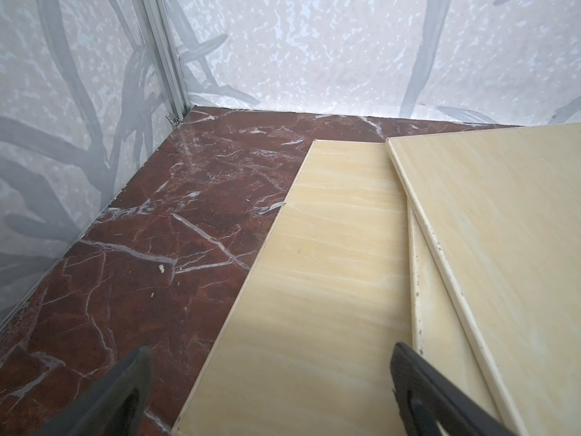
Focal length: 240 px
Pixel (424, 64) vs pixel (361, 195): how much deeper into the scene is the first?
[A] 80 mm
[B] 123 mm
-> [B]
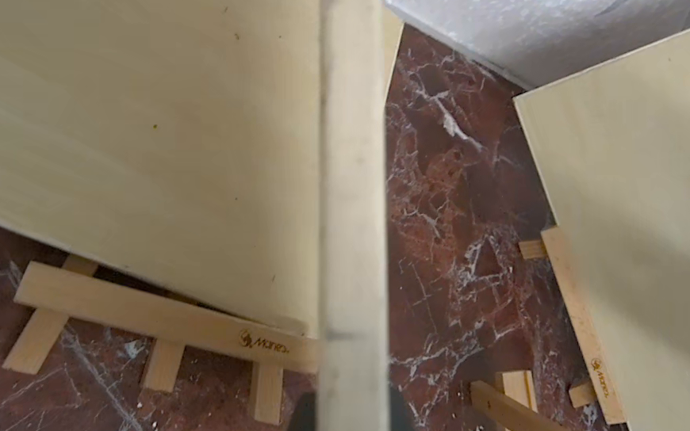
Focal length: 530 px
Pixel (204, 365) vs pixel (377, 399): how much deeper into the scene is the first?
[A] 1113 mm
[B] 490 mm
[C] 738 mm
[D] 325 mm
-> [D]
